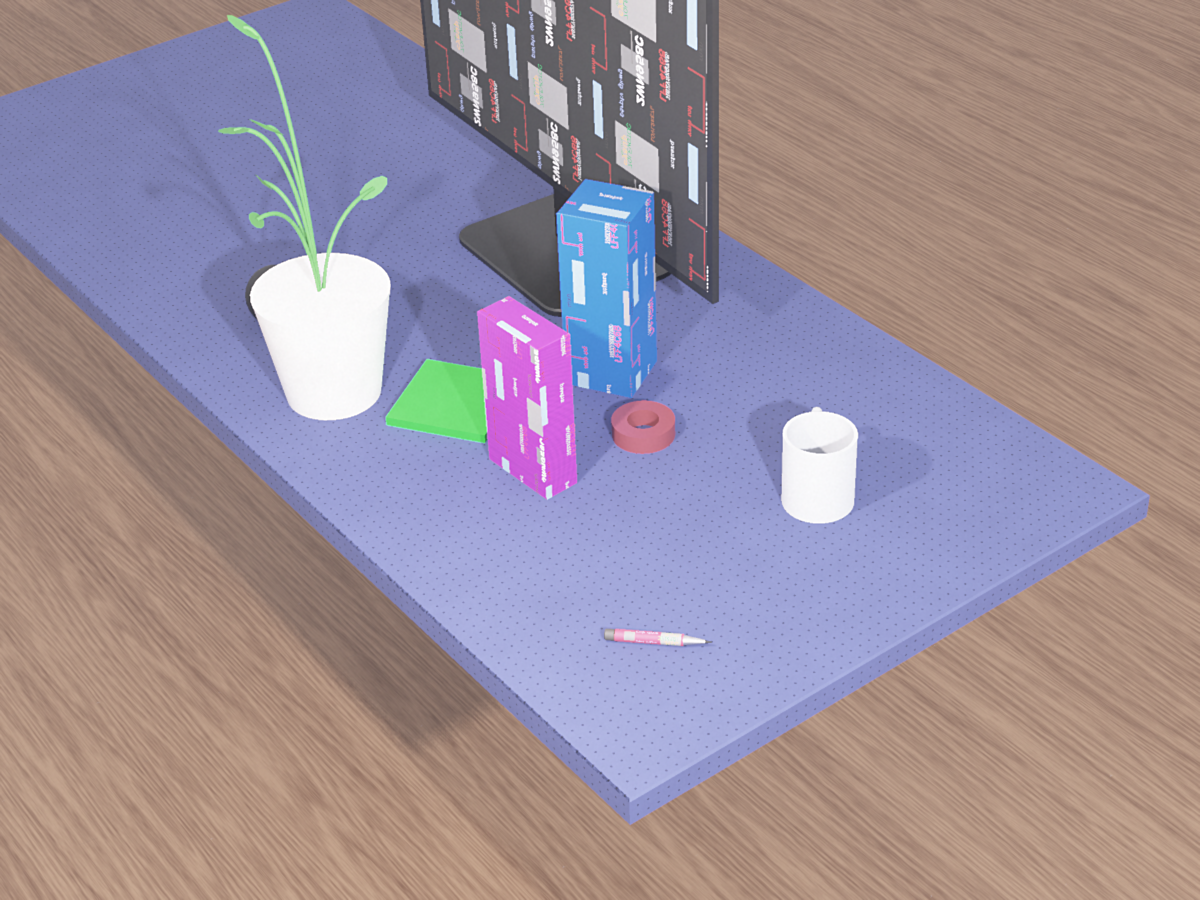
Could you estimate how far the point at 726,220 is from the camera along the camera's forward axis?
3849mm

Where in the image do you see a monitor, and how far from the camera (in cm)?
(588, 120), 222.2 cm

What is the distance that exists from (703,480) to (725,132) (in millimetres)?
2166

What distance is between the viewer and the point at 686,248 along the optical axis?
2.148 metres

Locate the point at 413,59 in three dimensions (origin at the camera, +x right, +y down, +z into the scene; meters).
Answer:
(-0.246, -0.516, 2.792)

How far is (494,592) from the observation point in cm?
192.9

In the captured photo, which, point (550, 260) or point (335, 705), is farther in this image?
point (335, 705)

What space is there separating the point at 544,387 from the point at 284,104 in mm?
364

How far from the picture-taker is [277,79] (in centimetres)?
197.1

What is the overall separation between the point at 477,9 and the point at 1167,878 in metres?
1.329

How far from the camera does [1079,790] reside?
2700 mm

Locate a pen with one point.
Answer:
[651, 637]

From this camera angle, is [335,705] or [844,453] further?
[335,705]

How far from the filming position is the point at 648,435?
208.0cm

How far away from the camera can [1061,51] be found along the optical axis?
433.9 cm

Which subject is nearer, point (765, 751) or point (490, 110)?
point (490, 110)

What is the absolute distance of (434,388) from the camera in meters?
2.172

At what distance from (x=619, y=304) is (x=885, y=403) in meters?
0.290

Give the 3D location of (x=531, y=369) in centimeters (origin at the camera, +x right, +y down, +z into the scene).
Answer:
(-6.3, -7.4, 195.2)
